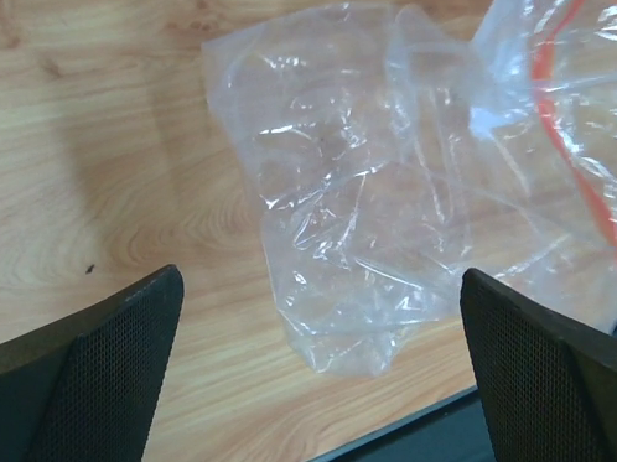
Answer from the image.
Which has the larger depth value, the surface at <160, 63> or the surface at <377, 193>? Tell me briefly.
The surface at <377, 193>.
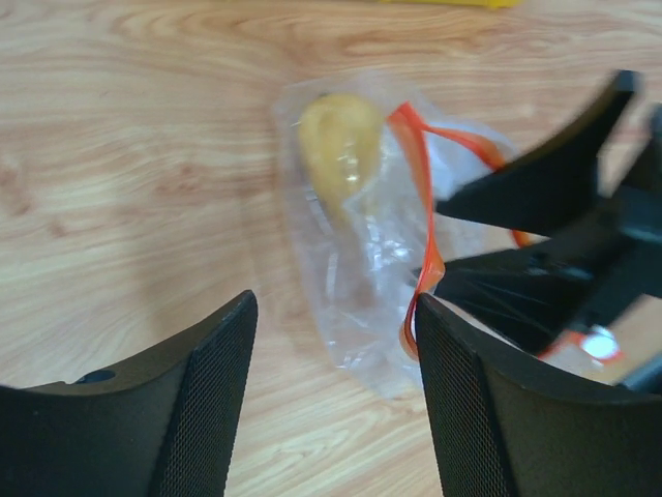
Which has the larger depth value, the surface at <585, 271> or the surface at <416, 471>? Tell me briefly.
The surface at <416, 471>.
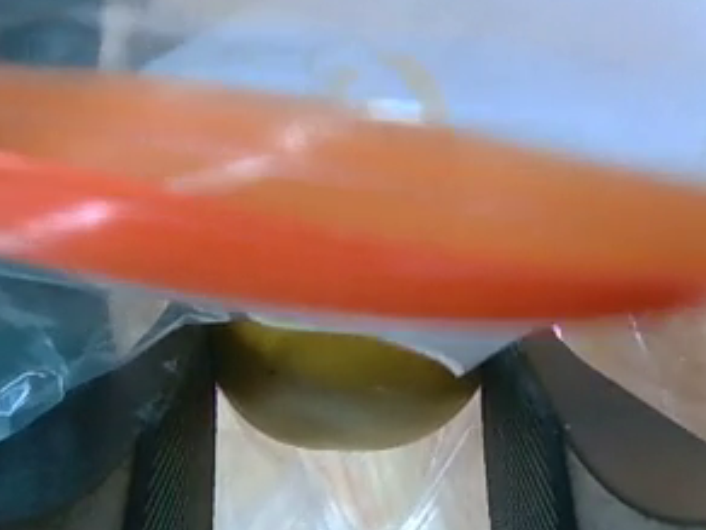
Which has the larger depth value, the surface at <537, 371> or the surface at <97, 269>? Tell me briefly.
The surface at <537, 371>.
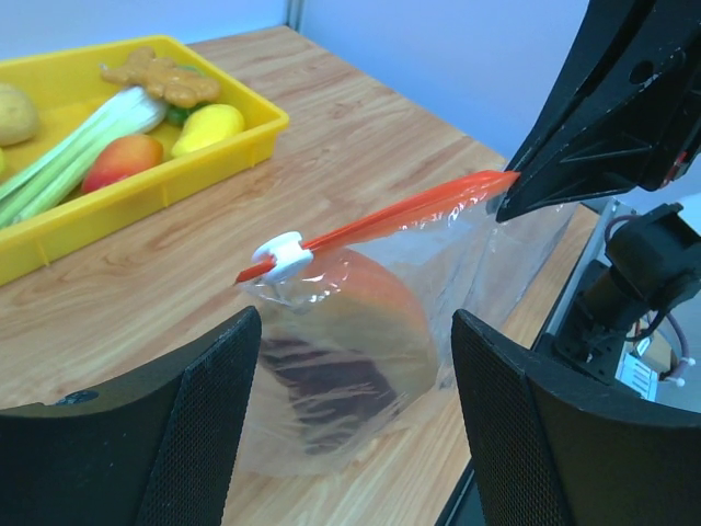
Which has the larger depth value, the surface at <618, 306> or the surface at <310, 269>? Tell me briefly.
The surface at <618, 306>.
